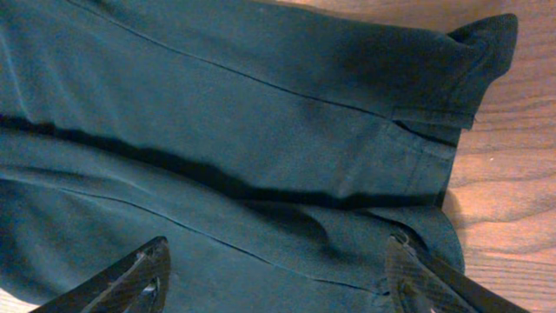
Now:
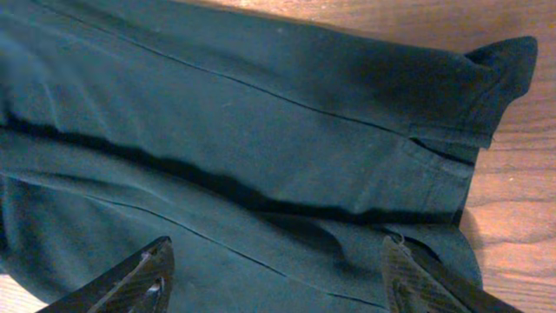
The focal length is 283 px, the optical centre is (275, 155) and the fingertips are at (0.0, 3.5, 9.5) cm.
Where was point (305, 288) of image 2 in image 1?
[291, 275]
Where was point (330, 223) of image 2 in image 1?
[314, 209]
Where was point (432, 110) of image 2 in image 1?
[415, 91]
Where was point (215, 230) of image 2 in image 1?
[198, 220]
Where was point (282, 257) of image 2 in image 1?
[267, 245]
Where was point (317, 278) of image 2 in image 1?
[302, 265]
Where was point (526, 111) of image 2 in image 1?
[507, 91]
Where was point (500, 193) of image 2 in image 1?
[481, 173]
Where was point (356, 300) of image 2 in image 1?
[341, 284]
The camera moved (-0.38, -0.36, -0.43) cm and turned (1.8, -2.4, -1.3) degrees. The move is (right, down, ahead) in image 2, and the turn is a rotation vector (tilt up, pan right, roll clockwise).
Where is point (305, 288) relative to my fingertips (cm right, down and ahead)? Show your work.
Match in image 1: (291, 275)
Lens distortion: small
With the camera's turn undone = (291, 275) rotated by (-1.8, 2.4, 1.3) degrees = (300, 287)
Disparity in x = 300 - 305 = -5 px, too small to triangulate
Estimated depth ≈ 19.0 cm
Right of the camera = (x - centre x) × depth / focal length = (305 - 275) × 19.0 / 283 = 2.0 cm
Down from the camera = (y - centre y) × depth / focal length = (288 - 155) × 19.0 / 283 = 8.9 cm
Offset = (right, down, depth) - fingertips = (2.0, 8.9, 19.0) - (0.0, 3.5, 9.5) = (2.0, 5.4, 9.5) cm
Would closing now pinch that exact spot? no
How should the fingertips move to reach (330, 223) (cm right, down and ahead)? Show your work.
Match in image 1: (314, 209)
Lens distortion: small
With the camera's turn undone = (314, 209) rotated by (-1.8, 2.4, 1.3) degrees = (325, 220)
Disparity in x = 325 - 330 = -5 px, too small to triangulate
Estimated depth ≈ 18.5 cm
Right of the camera = (x - centre x) × depth / focal length = (330 - 275) × 18.5 / 283 = 3.6 cm
Down from the camera = (y - centre y) × depth / focal length = (223 - 155) × 18.5 / 283 = 4.4 cm
Offset = (right, down, depth) - fingertips = (3.6, 4.4, 18.5) - (0.0, 3.5, 9.5) = (3.6, 0.9, 9.0) cm
Would closing now pinch that exact spot? no
